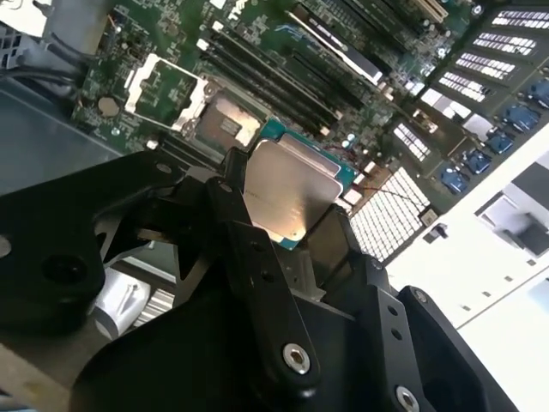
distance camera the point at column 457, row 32 12.5 in
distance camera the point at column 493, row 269 20.1 in
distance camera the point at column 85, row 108 13.9 in
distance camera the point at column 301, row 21 9.9 in
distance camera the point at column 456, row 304 21.7 in
